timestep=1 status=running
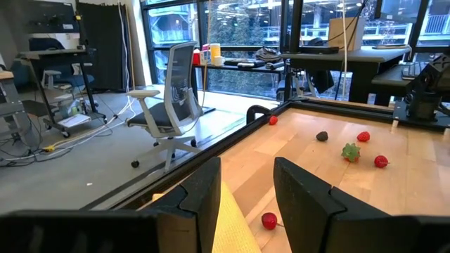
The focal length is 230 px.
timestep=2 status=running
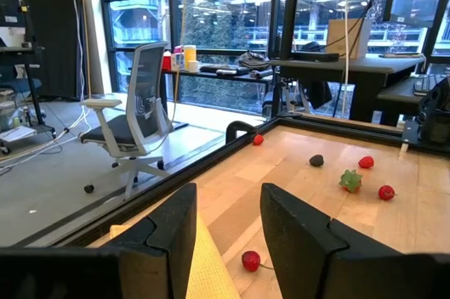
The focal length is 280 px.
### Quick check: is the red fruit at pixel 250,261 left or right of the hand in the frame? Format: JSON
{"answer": "right"}

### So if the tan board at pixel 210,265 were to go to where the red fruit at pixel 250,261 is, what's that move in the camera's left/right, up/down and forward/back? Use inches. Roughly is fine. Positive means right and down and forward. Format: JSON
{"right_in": 2, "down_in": 0, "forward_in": 0}

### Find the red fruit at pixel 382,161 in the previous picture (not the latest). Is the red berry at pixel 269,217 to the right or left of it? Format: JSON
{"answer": "left"}

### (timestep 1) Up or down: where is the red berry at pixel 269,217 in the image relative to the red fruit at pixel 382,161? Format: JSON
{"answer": "down"}

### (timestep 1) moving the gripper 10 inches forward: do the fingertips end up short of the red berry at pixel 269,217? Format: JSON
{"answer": false}

